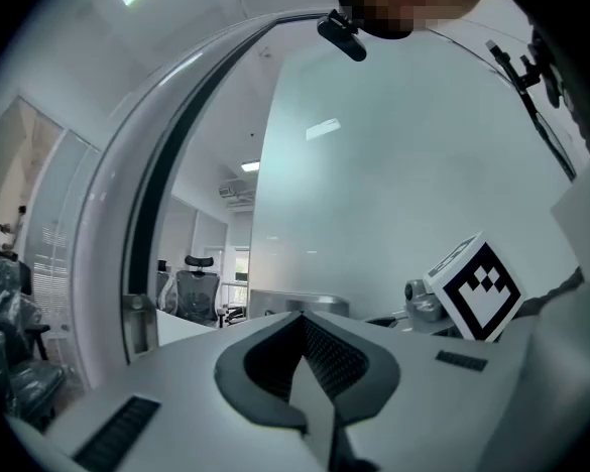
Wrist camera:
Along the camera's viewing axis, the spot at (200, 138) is 282.3 cm out.
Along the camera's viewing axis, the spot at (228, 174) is 410.6 cm out.
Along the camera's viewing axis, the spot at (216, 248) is 390.9 cm out.
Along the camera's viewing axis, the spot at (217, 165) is 376.4 cm out.
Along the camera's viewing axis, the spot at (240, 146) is 318.0 cm out.
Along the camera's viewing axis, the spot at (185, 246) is 296.4 cm out.
